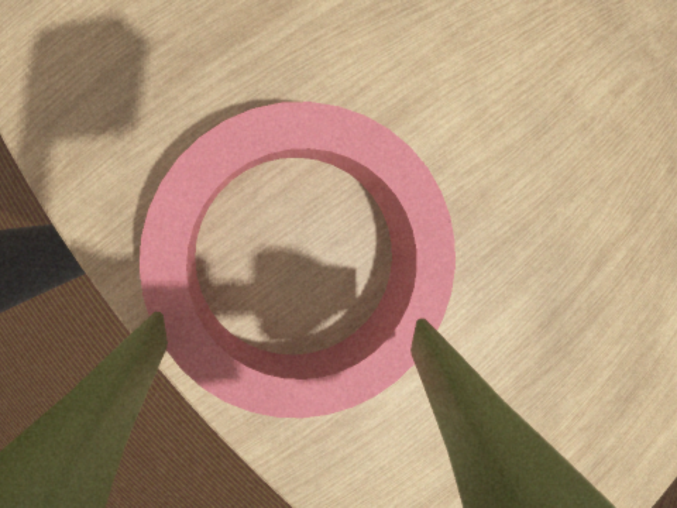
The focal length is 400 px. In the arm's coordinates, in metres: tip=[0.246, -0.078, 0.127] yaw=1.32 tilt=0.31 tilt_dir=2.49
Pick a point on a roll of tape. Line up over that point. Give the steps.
Roll of tape: pixel (399, 304)
Where the gripper would land: (279, 309)
Offset right in the image ≈ 0.042 m
Offset up in the image ≈ 0.006 m
Image right, in the arm's axes = (cos(yaw), sin(yaw)) = (cos(1.32), sin(1.32)) = (0.248, 0.969)
Image up, in the arm's axes = (-sin(yaw), cos(yaw)) = (-0.969, 0.248)
Move = offset right · image right + offset up · image up = 0.042 · (0.248, 0.969) + 0.006 · (-0.969, 0.248) = (0.005, 0.042) m
New position = tip + move = (0.246, -0.078) + (0.005, 0.042) = (0.251, -0.036) m
Distance to move = √(0.005² + 0.042²) = 0.042 m
Lined up before the move (within 0.02 m)? 0.042 ≥ 0.02, so no
